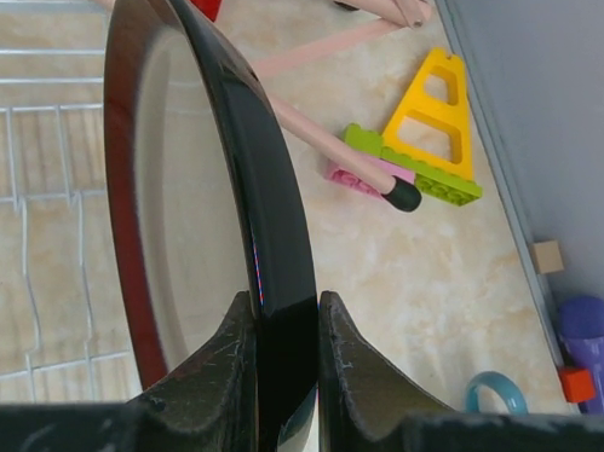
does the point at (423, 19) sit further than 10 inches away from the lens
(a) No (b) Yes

(b) Yes

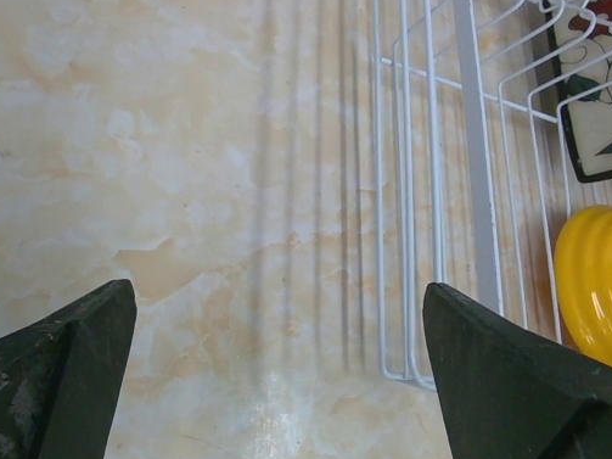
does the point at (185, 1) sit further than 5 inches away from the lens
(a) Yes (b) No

(a) Yes

